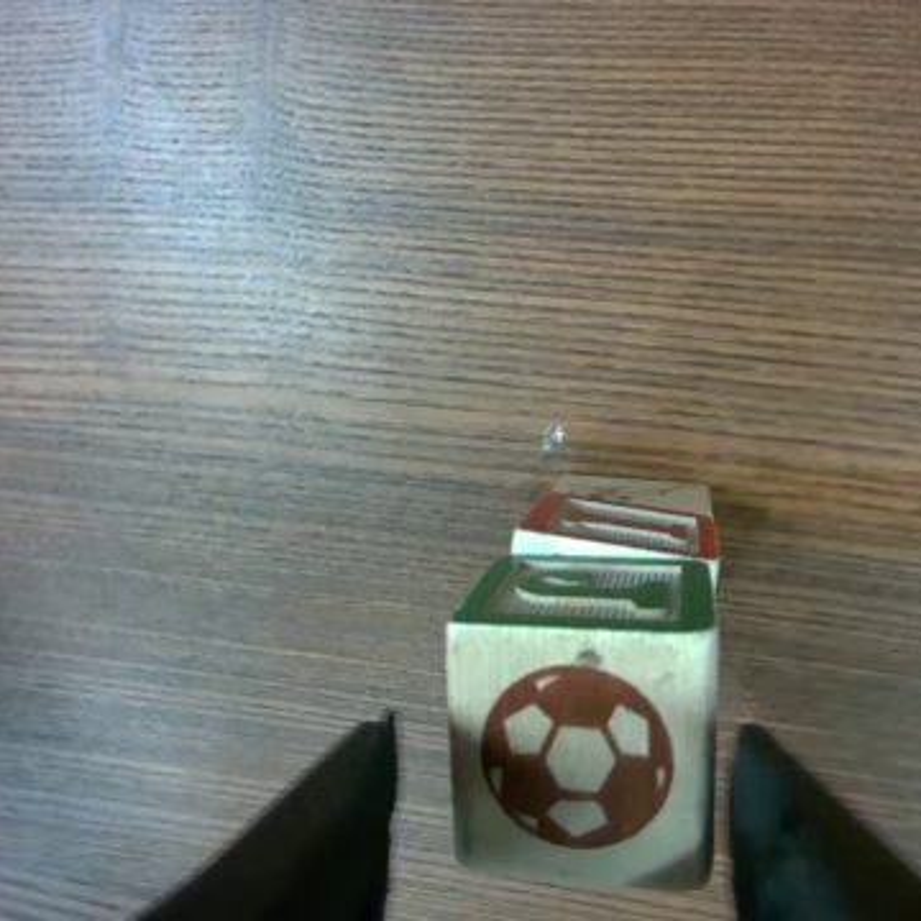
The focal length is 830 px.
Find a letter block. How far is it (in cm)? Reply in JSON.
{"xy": [579, 635], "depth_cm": 8.9}
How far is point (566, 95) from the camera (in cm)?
16.7
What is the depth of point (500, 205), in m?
0.173
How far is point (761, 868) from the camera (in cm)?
7.8
